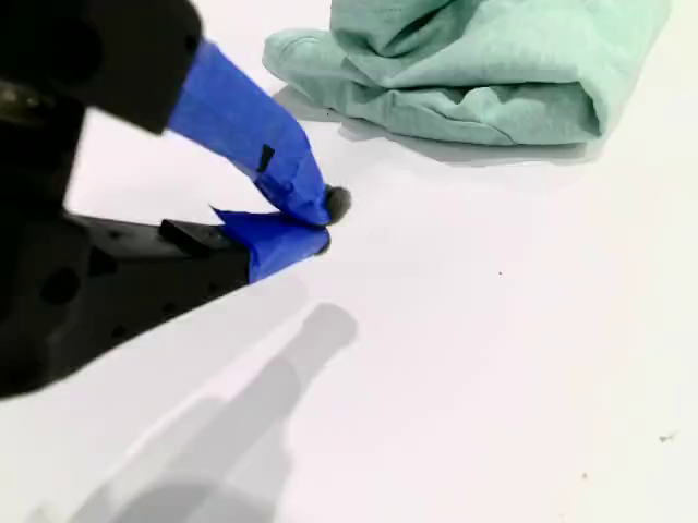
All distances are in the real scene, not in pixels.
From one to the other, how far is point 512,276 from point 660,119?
0.052 metres

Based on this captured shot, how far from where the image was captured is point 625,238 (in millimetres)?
79

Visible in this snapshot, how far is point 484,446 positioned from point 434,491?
0.010 m

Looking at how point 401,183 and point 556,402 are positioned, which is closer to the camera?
point 556,402

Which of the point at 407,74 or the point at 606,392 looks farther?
the point at 407,74

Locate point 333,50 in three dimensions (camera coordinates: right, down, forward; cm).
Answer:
(-0.5, -5.8, 11.4)

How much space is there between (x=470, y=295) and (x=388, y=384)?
0.076 ft

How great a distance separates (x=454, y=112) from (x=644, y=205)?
0.043m

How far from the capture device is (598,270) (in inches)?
3.02

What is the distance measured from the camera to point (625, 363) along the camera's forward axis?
0.215ft

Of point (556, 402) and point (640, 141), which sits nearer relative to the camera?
point (556, 402)

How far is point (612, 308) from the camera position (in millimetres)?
71

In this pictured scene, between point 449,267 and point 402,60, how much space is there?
2.15 inches

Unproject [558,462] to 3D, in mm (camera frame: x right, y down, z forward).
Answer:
(30, 28, 61)

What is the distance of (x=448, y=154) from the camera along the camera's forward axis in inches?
4.34

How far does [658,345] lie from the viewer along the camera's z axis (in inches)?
2.58

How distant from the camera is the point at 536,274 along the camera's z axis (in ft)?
0.265

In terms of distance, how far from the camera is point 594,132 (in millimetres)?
88

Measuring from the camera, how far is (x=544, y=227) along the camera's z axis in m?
0.086

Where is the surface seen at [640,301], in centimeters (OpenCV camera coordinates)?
(4.8, 0.6, 7.1)
